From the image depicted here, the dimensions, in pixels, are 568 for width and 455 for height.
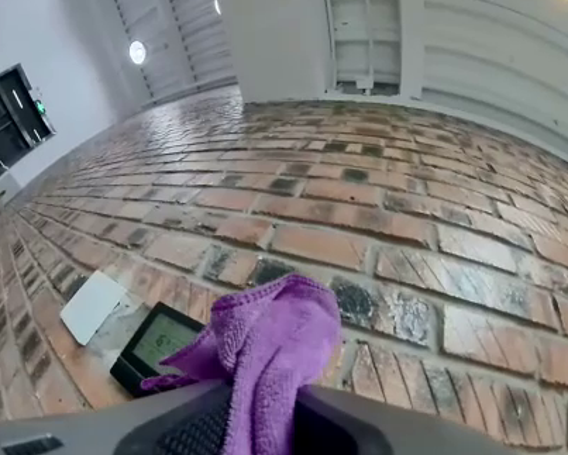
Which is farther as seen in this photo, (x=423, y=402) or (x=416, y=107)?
(x=416, y=107)

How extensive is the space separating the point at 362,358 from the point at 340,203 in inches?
8.14

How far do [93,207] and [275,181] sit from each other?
0.490 m

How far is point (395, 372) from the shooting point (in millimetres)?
130

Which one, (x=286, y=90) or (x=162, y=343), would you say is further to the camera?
(x=286, y=90)

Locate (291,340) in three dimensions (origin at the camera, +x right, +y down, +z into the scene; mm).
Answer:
(4, 53, 92)

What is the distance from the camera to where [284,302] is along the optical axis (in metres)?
0.101

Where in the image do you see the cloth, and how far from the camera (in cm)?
[264,354], 8.4 cm

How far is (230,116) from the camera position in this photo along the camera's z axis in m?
0.879

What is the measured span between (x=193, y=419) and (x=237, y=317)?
47 mm

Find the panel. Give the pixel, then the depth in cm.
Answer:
[157, 338], 15.3 cm

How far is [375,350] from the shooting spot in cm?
14.6

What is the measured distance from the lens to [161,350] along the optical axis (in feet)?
0.474

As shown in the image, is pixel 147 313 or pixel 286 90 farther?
pixel 286 90

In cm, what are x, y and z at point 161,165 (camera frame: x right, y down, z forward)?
(-34.1, -19.1, 55.5)

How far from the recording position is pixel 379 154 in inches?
16.46

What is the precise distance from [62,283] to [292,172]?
453 mm

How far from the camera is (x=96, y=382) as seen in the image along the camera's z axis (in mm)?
125

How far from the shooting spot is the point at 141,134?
1.135 metres
